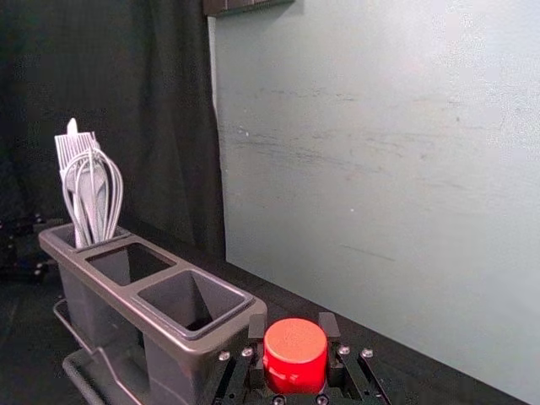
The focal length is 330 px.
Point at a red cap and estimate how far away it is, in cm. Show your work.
Pixel: (295, 342)
Endpoints: (264, 355), (326, 355)
Size in the image = 326 - 264 = 62 px
Physical size ≈ 2.4 cm
Depth = focal length × physical size / size in the image = 330 × 2.4 / 62 = 12.8 cm
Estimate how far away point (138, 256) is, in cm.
28.0
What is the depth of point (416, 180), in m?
0.628
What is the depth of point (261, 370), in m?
0.133
